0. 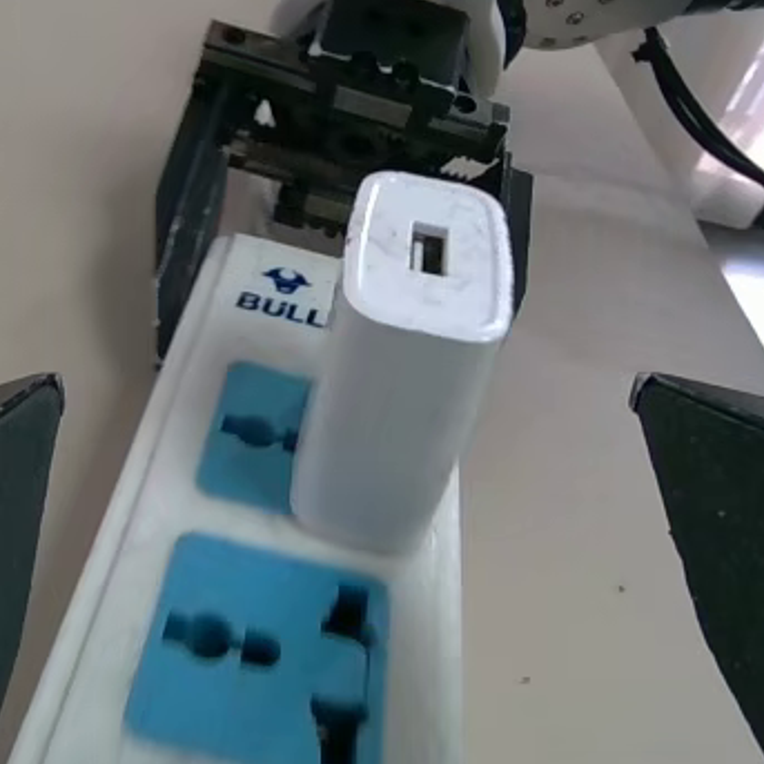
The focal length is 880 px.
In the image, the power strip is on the left.
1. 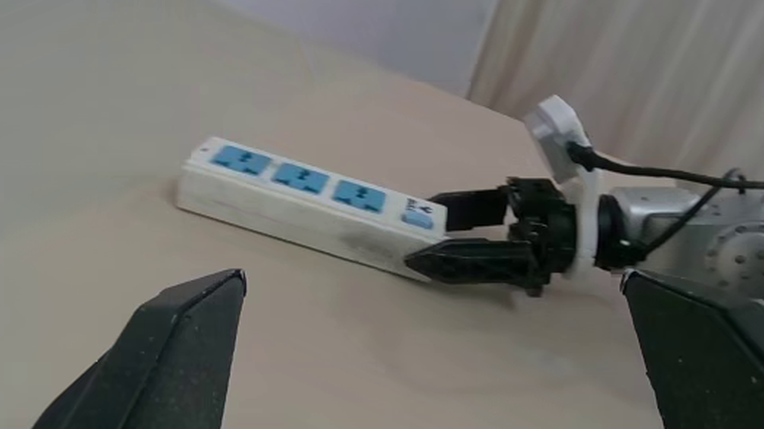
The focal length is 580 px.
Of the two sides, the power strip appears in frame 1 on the left.
